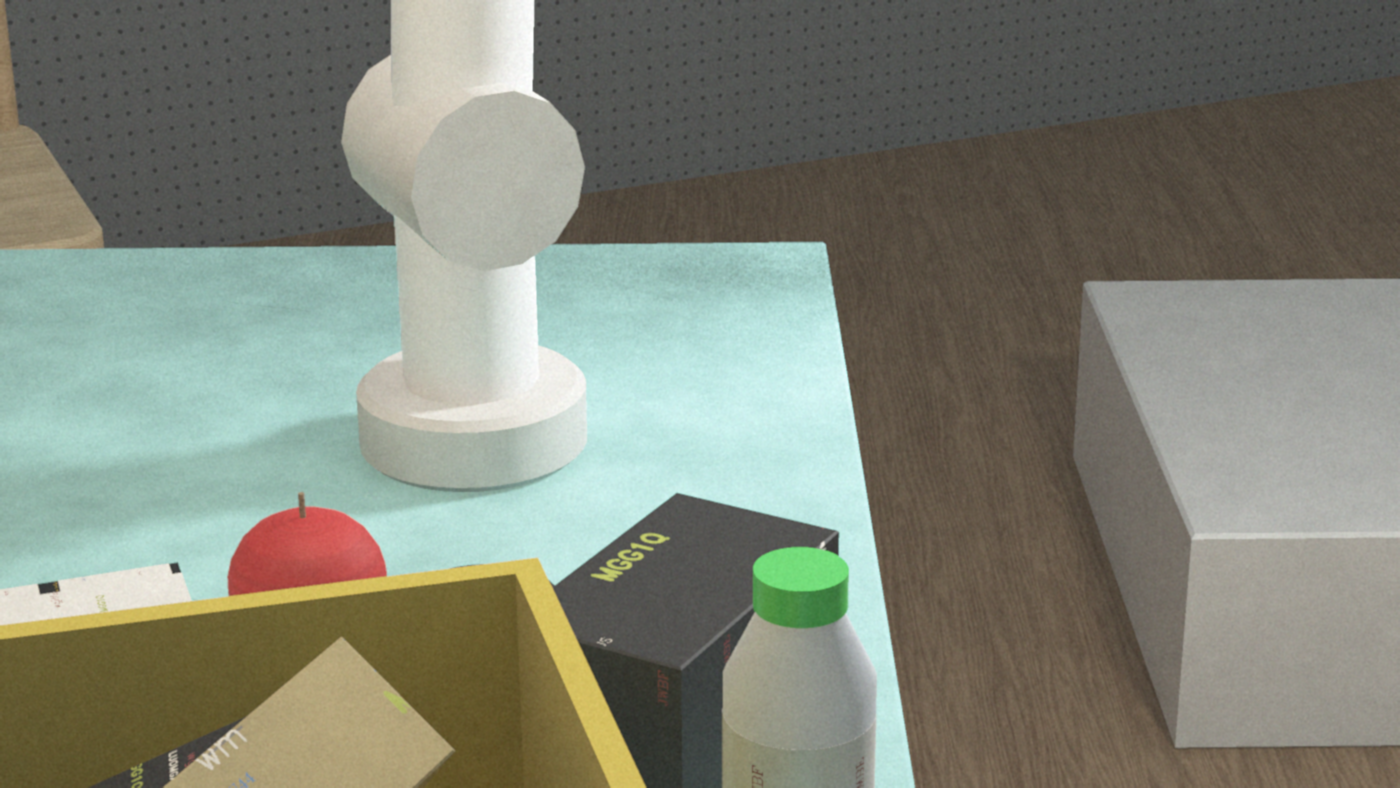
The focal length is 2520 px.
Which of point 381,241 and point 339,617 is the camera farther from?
Point 381,241

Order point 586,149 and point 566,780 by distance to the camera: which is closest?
Point 566,780

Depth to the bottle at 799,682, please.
78.2 centimeters

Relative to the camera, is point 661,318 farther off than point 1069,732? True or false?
False

